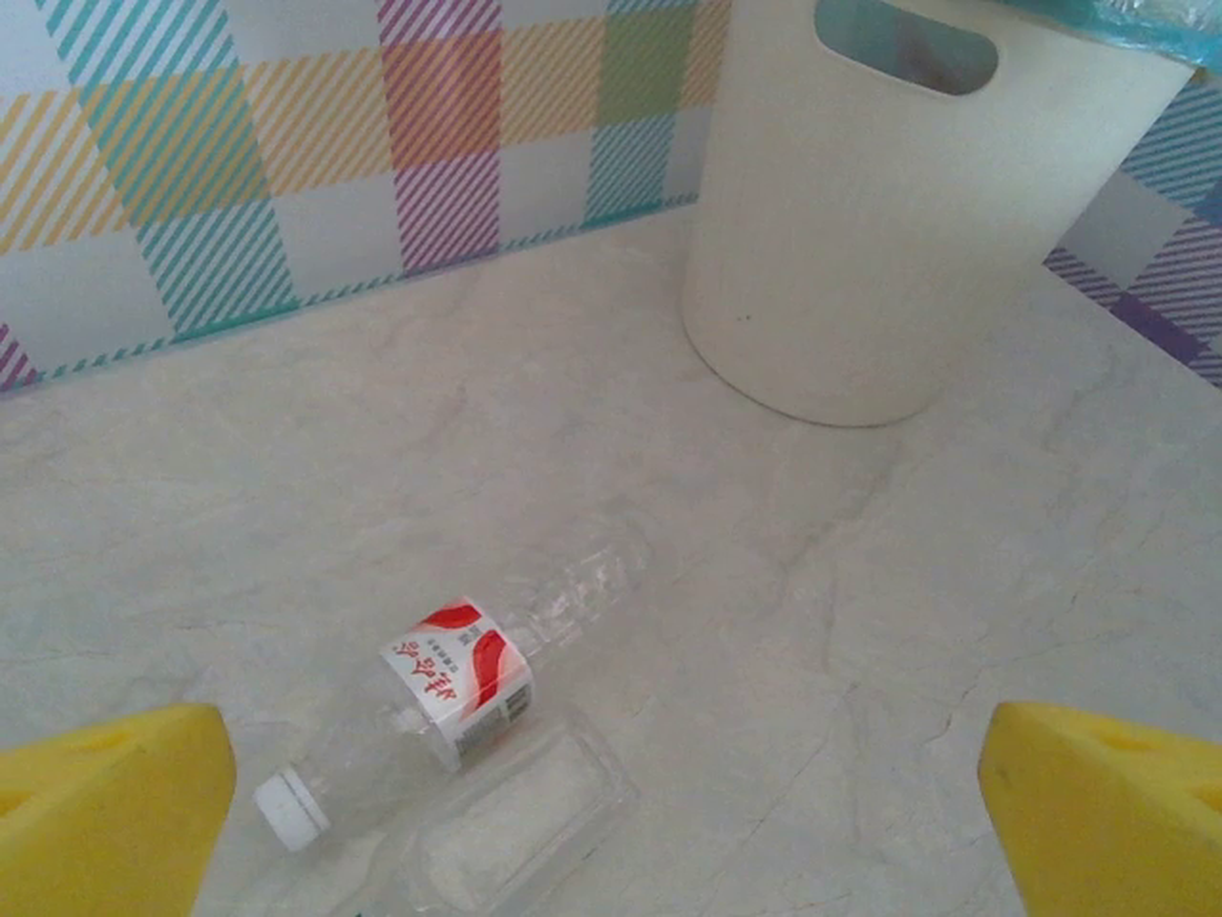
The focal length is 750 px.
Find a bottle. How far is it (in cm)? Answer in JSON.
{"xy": [447, 686], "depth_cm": 32.8}
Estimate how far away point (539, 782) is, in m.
0.32
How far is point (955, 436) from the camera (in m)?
0.56
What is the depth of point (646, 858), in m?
0.35
